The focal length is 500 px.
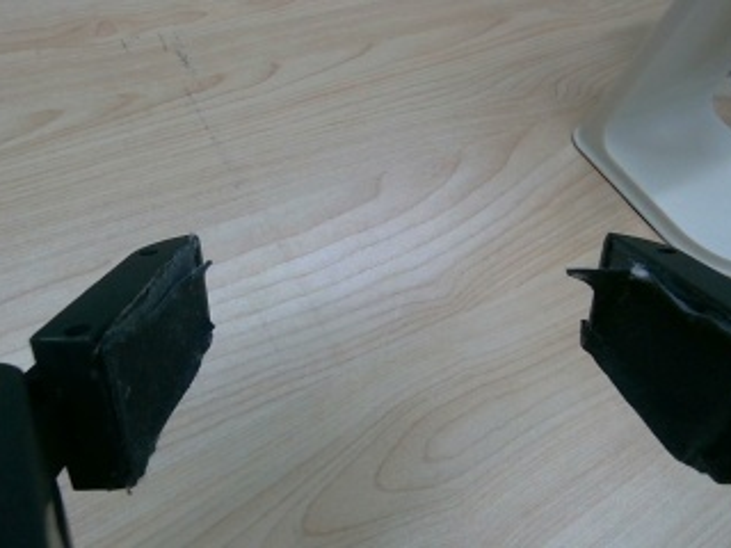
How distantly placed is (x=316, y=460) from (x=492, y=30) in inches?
12.01

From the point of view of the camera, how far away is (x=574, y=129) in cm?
29.9

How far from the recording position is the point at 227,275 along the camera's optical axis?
0.210m

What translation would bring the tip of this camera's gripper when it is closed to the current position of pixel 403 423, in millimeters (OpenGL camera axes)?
(4, -51, -78)

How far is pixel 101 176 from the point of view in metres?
0.225

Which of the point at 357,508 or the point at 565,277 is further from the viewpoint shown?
the point at 565,277

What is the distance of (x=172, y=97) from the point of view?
25.8 cm

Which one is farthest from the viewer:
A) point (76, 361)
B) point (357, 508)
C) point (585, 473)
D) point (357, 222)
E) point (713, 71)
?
point (713, 71)

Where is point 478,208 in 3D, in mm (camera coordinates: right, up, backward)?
(58, 33, -253)

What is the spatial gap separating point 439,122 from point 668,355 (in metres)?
0.224

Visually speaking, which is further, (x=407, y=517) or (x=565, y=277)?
(x=565, y=277)

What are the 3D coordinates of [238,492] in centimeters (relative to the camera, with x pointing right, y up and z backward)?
(-4.3, -7.5, -16.8)

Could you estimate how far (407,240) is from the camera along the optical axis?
235mm

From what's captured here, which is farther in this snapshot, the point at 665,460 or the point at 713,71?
the point at 713,71

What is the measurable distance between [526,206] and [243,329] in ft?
0.519

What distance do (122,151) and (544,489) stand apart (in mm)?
235

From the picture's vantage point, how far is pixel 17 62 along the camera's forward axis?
252 mm

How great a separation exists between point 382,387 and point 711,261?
0.190 metres

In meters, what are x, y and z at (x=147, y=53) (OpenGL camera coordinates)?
(-0.121, 0.122, -0.271)

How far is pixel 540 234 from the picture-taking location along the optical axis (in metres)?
0.252

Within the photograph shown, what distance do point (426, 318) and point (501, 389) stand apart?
1.68 inches

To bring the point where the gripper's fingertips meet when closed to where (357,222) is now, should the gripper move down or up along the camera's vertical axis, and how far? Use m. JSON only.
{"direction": "up", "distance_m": 0.031}

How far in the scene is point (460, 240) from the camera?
241mm

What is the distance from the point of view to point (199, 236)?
0.715 feet

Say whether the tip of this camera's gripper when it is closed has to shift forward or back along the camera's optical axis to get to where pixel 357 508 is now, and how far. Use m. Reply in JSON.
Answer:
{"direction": "forward", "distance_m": 0.059}

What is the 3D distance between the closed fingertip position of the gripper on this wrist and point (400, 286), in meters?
0.109

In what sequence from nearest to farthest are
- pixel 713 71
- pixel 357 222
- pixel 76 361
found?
pixel 76 361
pixel 357 222
pixel 713 71
